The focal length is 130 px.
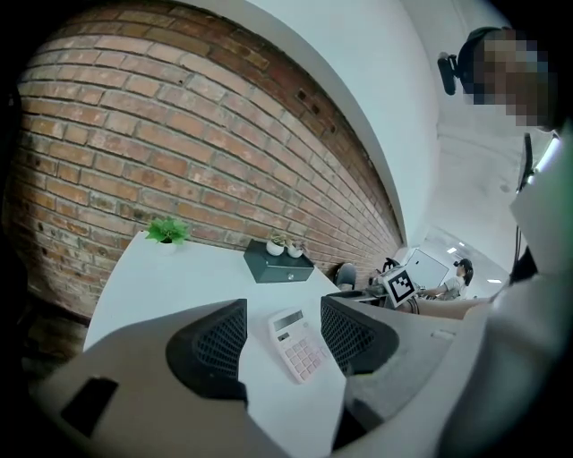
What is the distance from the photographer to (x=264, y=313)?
0.312 meters

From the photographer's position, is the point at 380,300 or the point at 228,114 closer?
the point at 380,300

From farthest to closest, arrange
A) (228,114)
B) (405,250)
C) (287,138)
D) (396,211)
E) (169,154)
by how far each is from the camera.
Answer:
(405,250) → (396,211) → (287,138) → (228,114) → (169,154)

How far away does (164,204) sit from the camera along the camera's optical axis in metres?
0.331

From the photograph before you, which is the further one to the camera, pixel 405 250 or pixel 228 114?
pixel 405 250

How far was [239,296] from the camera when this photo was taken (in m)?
0.325

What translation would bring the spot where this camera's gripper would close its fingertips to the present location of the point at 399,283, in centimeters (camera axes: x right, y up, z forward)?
(21.9, -5.5, 10.6)

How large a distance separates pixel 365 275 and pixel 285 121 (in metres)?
2.079

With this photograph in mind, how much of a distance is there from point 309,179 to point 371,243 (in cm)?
115.3

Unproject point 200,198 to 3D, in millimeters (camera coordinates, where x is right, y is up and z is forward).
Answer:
(-274, 101, 385)

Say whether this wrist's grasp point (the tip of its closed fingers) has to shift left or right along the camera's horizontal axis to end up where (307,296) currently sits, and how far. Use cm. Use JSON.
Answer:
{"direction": "right", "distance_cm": 6.8}

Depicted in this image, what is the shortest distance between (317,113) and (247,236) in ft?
1.885

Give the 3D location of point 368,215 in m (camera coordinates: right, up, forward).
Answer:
(0.653, 0.116, 0.990)

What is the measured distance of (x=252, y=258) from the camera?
458 millimetres

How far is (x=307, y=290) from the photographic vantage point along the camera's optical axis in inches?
19.95

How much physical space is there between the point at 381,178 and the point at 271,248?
2.785ft

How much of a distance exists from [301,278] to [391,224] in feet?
5.117

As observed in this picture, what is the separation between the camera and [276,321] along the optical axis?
0.837 ft

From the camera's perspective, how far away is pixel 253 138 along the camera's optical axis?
1.258ft

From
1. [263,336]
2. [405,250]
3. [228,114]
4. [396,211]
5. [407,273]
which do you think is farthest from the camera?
[405,250]

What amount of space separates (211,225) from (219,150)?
0.251m

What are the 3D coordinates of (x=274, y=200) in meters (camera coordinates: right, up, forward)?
(-0.049, 0.113, 0.524)

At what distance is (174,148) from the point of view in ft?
0.932

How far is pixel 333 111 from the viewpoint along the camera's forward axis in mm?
458

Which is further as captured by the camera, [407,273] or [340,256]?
[340,256]

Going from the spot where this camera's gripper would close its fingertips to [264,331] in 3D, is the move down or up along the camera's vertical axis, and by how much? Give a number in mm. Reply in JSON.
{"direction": "down", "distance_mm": 178}

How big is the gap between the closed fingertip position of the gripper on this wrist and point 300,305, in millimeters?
354
